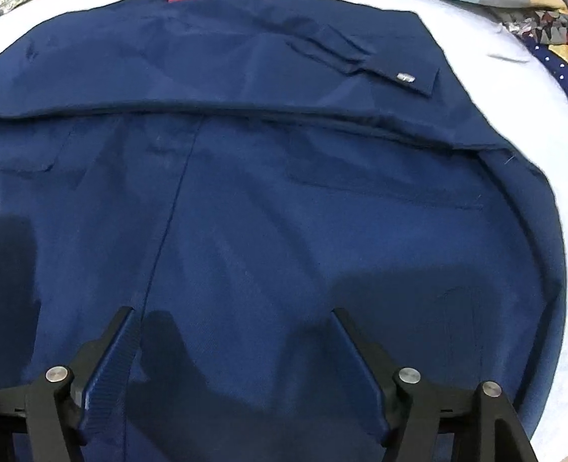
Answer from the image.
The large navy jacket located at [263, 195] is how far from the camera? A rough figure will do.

About 15cm.

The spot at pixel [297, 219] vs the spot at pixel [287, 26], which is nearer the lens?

The spot at pixel [297, 219].

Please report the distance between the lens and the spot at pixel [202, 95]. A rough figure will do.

About 17cm.

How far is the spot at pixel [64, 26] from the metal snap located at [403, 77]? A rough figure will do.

About 39cm.

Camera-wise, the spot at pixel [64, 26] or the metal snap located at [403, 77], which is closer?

The metal snap located at [403, 77].

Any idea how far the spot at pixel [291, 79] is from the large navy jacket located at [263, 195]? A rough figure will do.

About 10cm.

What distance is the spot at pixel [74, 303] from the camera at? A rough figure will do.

About 12cm.

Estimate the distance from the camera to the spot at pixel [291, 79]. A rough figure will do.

About 19cm.

